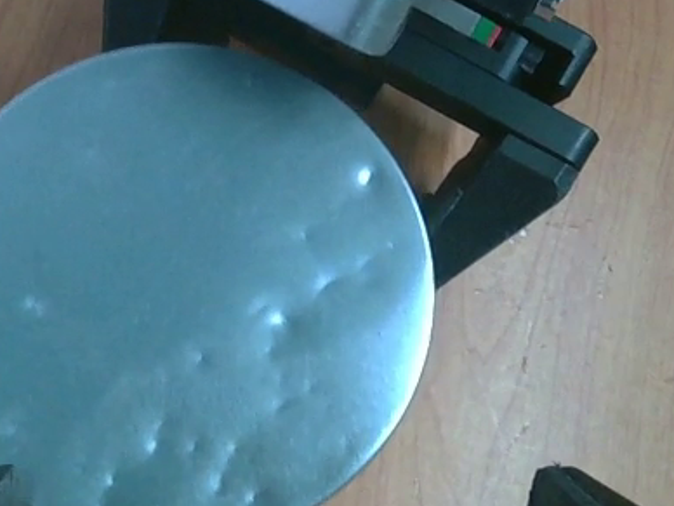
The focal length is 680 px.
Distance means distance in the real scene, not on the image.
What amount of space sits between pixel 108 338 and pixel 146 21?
0.08m

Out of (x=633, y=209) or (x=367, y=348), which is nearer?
(x=367, y=348)

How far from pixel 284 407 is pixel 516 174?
79mm

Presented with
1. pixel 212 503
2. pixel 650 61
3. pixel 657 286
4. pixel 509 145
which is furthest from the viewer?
pixel 650 61

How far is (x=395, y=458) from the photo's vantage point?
20.8 cm

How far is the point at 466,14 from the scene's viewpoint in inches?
6.27

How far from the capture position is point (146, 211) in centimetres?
11.1

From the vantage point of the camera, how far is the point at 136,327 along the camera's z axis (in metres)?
0.11

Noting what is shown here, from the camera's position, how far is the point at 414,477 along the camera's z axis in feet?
0.68

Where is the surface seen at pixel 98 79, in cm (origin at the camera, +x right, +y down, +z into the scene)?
(-4.1, -3.0, 11.5)

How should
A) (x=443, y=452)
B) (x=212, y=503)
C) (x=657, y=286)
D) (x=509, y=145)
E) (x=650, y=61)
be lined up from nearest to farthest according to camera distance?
1. (x=212, y=503)
2. (x=509, y=145)
3. (x=443, y=452)
4. (x=657, y=286)
5. (x=650, y=61)

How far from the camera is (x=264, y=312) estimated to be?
110mm

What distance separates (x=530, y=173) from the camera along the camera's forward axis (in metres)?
0.15

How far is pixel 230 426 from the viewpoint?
107mm

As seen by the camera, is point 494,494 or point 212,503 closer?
point 212,503

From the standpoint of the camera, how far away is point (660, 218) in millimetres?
247

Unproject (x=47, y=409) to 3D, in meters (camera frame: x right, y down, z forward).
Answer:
(-0.045, 0.024, 0.102)

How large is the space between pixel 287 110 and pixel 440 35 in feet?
0.17

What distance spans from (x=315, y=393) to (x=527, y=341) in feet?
0.43

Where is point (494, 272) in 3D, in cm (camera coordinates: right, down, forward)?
(5.1, 0.6, 22.9)

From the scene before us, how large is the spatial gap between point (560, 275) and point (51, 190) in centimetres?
17.5

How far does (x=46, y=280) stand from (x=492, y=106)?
101mm

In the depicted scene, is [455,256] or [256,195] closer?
[256,195]
